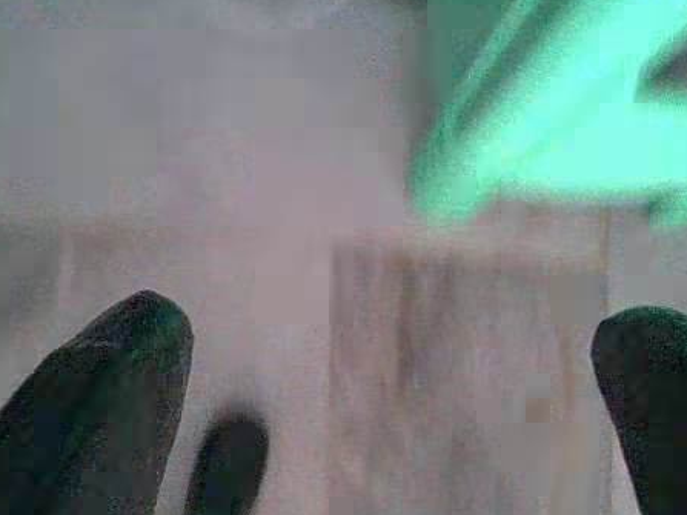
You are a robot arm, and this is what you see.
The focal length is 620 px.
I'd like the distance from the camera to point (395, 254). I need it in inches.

26.9

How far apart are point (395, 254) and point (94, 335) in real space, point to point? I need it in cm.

60.4

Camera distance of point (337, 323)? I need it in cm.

66.8

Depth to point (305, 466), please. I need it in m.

0.644

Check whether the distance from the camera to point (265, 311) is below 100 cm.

Yep

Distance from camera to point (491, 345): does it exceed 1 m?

Nope

